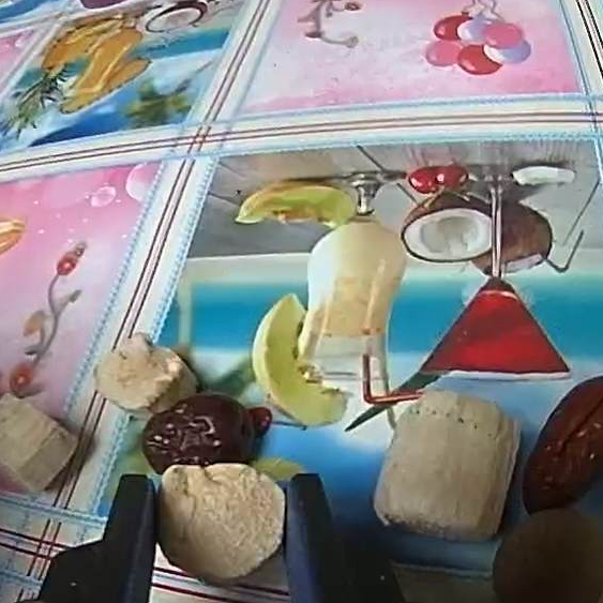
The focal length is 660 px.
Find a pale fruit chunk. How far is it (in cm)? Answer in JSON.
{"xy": [223, 531], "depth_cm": 11.5}
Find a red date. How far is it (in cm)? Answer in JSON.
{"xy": [582, 446], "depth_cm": 11.3}
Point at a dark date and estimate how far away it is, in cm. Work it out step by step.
Pixel: (199, 435)
Edges: (142, 438), (254, 423)
Apparent size = √((254 − 142)² + (438 − 423)²) = 113 px
Real size ≈ 2.6 cm
Distance from the camera = focal length × real size / apparent size = 660 × 2.6 / 113 = 15.2 cm
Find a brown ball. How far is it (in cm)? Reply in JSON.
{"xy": [555, 569], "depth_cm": 10.3}
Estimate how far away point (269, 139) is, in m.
0.22
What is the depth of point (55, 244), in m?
0.23
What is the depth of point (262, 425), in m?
0.16
